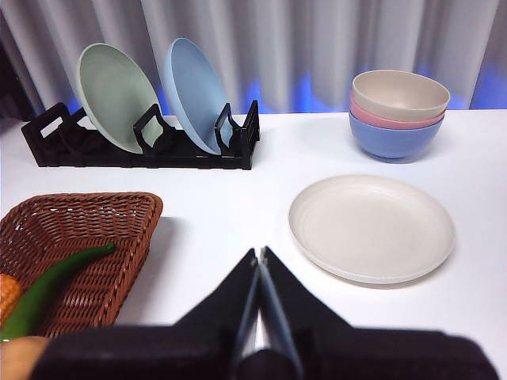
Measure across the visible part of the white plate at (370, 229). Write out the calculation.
Real size ≈ 18.7 cm
Edges: (289, 215), (453, 243)
Size in pixels = sqrt((453 - 289)^2 + (243 - 215)^2) = 166 px
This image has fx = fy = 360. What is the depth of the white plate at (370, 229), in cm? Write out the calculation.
Depth = focal length * real size / size in pixels = 360 * 18.7 / 166 = 40.6 cm
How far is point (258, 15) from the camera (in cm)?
66.1
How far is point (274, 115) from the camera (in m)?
0.768
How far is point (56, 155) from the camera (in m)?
0.631
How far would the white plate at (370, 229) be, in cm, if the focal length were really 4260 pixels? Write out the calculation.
Depth = focal length * real size / size in pixels = 4260 * 18.7 / 166 = 479.9 cm
